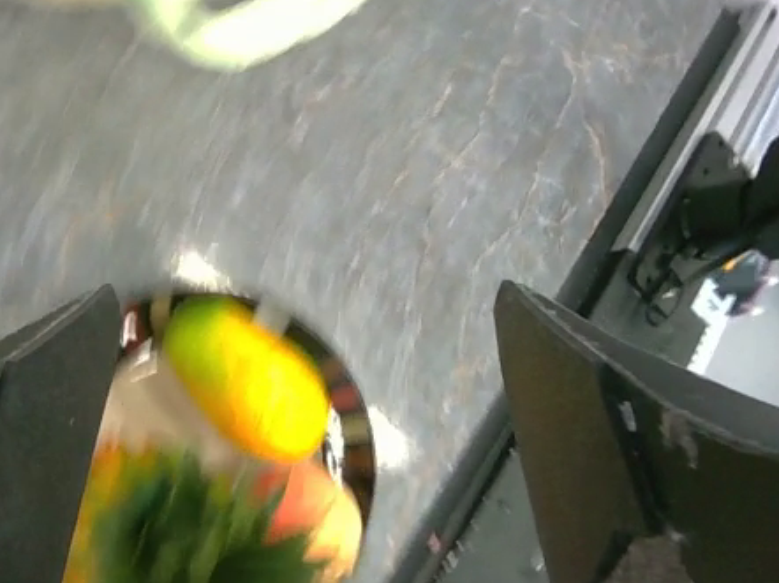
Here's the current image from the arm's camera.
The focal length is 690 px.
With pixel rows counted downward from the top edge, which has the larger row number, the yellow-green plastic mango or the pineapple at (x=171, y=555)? the pineapple
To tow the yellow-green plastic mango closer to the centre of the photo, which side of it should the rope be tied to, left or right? right
